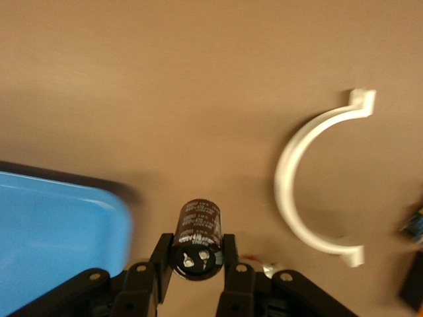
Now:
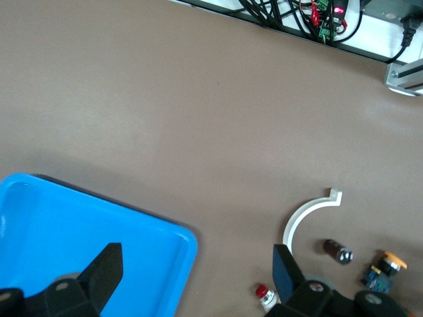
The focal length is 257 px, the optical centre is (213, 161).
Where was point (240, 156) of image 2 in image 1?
[185, 48]
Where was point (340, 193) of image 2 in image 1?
[369, 93]
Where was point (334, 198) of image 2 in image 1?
[359, 105]
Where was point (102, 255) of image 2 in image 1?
on the gripper
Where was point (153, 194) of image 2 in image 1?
[45, 138]
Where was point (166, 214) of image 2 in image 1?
[76, 168]
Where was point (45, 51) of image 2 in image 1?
out of view
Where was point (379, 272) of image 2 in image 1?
out of view
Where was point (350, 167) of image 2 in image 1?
[385, 47]
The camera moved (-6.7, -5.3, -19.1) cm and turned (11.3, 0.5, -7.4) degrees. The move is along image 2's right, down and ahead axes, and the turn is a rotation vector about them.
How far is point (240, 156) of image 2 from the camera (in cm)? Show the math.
Match in image 1: (185, 48)
Lens distortion: small
Without the rotation = (185, 48) rotated by (-11.3, -0.5, 7.4) degrees = (195, 102)
Shift in y = 102 - 156 = -54 px
Pixels from centre = 102 - 161 = -59 px
Depth = (focal length * move down - pixels from centre * move ahead) / shift = (257 * (-5.3) - (-59) * (-19.1)) / (-54) = (-1362.1 - 1126.9) / (-54) = -2489 / (-54) = 46.1 cm
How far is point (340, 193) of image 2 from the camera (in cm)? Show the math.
Match in image 1: (369, 93)
Lens distortion: small
Without the rotation = (369, 93) rotated by (-11.3, -0.5, 7.4) degrees = (366, 165)
Shift in y = 165 - 193 = -28 px
Pixels from centre = 165 - 161 = 4 px
Depth = (focal length * move down - pixels from centre * move ahead) / shift = (257 * (-5.3) - 4 * (-19.1)) / (-28) = (-1362.1 - (-76.4)) / (-28) = -1285.7 / (-28) = 45.9 cm
